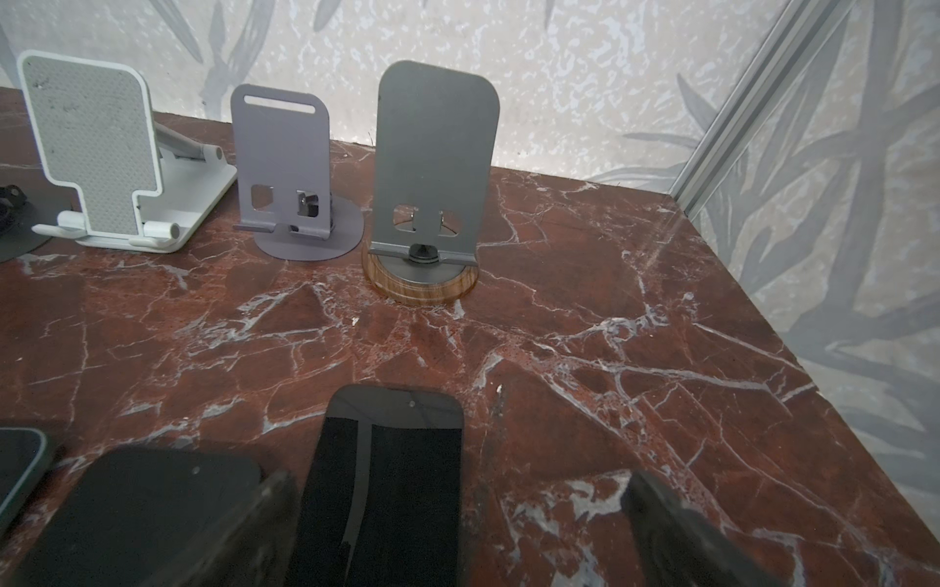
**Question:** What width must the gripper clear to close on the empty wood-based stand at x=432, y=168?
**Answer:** 6.8 centimetres

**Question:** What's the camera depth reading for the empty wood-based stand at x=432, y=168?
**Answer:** 19.8 centimetres

